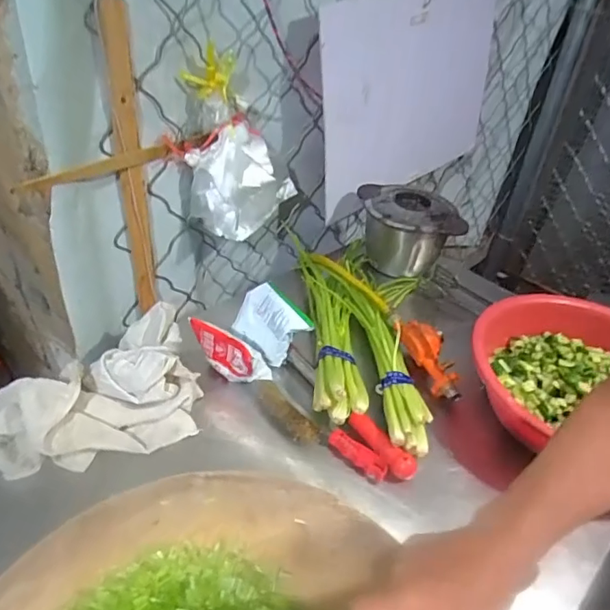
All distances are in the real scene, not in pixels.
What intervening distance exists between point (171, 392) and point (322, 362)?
8.54 inches

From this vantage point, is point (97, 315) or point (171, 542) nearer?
point (171, 542)

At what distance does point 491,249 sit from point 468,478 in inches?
51.04

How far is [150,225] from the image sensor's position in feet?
3.001

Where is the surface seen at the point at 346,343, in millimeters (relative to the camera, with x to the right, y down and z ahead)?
(66, 62, 801)

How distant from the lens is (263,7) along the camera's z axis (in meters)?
0.827

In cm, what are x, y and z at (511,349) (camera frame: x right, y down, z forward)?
(33.8, 7.2, 82.0)

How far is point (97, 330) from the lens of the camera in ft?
3.032

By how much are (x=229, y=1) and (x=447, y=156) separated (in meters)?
1.645

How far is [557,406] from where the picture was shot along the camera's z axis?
72.2 centimetres

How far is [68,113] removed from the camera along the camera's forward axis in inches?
27.78

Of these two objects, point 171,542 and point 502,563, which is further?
point 171,542

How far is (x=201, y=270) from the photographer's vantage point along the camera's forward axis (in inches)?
42.15

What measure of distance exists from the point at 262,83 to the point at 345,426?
67.5 centimetres

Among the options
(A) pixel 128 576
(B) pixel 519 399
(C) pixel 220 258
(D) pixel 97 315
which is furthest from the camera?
(C) pixel 220 258

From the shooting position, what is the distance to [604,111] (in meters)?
1.413

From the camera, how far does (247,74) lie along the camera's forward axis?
95.7cm

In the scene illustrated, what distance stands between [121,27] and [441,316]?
72.6cm

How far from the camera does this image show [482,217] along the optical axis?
5.657 feet

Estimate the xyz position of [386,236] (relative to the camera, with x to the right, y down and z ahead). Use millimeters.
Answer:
(160, -135, 982)

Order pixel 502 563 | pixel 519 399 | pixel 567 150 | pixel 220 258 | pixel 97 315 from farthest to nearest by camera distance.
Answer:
pixel 567 150
pixel 220 258
pixel 97 315
pixel 519 399
pixel 502 563

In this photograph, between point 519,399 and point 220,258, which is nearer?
point 519,399

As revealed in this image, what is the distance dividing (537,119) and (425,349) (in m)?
1.011
